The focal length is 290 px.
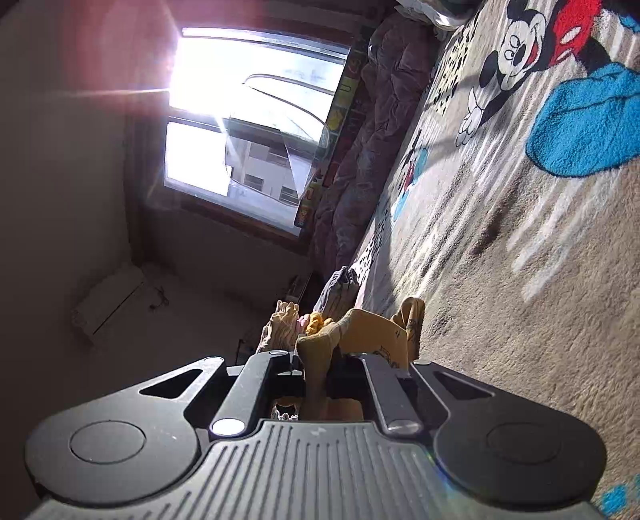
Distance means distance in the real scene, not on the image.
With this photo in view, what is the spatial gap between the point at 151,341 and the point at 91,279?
2.570 feet

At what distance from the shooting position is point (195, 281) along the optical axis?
2.65 metres

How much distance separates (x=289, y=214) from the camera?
207.3 centimetres

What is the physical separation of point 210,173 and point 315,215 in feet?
2.99

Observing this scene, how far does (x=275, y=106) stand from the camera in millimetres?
1607

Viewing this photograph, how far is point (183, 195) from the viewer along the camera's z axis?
7.246 ft

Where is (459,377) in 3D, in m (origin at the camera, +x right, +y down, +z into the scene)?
(0.041, 0.030, 0.074)

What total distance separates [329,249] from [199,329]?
4.265ft

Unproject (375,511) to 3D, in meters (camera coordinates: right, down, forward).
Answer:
(0.009, 0.038, 0.035)

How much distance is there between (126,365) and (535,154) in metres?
2.50

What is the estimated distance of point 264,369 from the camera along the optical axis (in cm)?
8.4

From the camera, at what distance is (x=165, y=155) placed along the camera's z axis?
81.09 inches

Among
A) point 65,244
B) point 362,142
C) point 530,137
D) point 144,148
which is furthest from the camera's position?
point 144,148

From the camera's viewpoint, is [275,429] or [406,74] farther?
[406,74]

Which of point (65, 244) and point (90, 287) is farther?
point (90, 287)

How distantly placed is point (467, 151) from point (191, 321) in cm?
242.9

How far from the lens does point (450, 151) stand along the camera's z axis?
366 mm

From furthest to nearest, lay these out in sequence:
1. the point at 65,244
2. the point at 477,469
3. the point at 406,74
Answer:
the point at 65,244
the point at 406,74
the point at 477,469

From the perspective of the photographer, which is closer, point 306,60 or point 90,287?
point 306,60

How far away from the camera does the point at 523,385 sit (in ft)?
0.33

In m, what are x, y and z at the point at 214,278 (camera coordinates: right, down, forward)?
(-0.905, 0.074, 2.565)

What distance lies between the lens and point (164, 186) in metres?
2.21

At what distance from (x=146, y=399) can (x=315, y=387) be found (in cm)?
5.6
